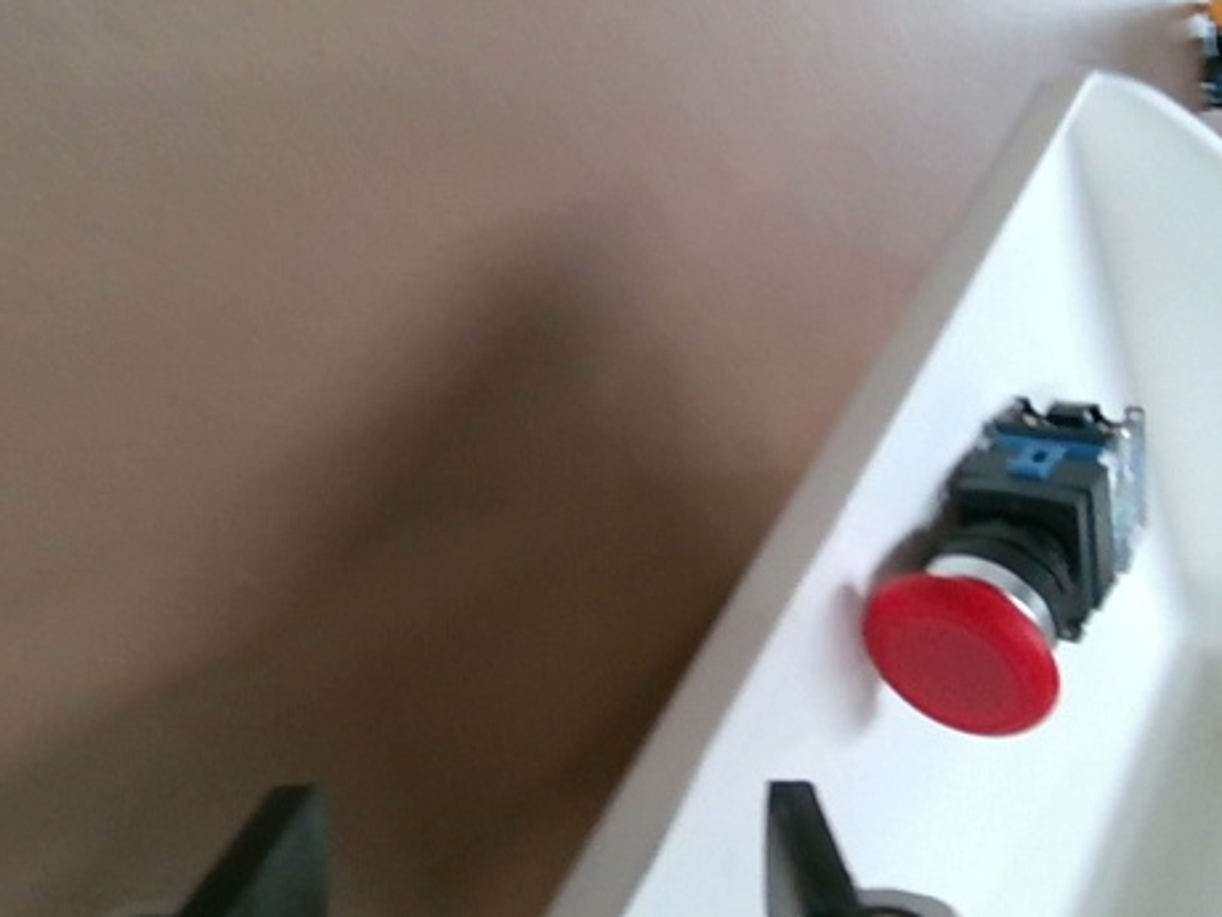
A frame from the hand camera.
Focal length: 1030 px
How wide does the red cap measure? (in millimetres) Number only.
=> 38
